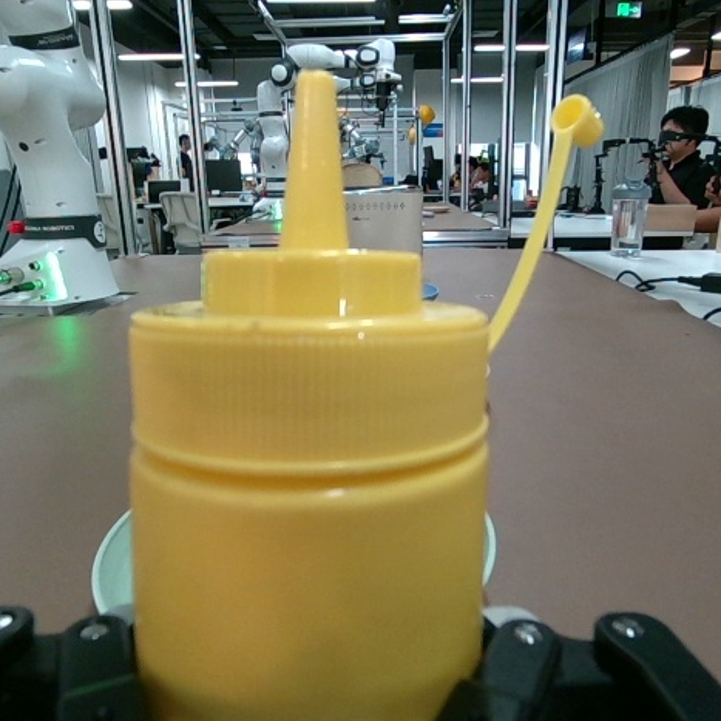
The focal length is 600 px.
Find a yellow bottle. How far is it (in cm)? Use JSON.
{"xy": [311, 459], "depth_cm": 7.9}
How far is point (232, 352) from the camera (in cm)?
7.8
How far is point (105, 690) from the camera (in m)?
0.09
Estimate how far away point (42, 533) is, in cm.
35.4
